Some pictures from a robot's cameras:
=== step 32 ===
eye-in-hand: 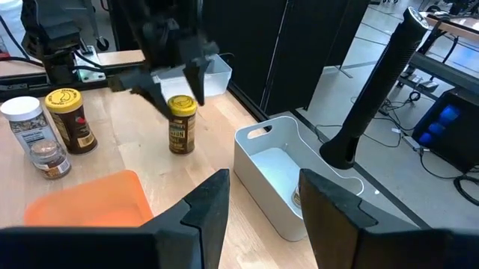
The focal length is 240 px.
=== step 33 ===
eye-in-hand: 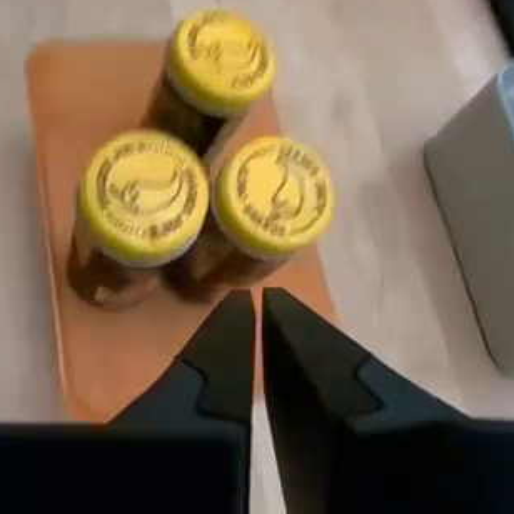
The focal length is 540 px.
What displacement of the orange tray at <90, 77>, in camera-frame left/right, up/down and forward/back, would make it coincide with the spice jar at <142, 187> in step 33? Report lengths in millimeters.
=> 32 to the right, 57 down, 65 back
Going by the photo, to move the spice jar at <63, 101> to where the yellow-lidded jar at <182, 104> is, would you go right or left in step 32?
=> right
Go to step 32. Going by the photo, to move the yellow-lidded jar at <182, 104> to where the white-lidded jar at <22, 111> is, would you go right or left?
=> left
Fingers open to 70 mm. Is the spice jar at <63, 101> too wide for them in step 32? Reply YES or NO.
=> NO.
